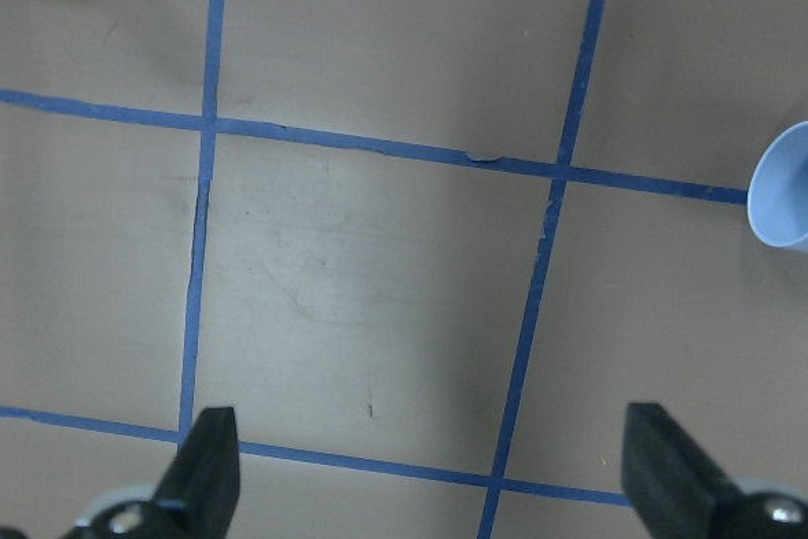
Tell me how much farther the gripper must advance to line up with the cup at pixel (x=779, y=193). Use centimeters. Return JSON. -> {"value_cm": 27.9}
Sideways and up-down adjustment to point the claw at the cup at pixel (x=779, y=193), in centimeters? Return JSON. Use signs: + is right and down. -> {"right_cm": 24.2, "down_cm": -2.9}
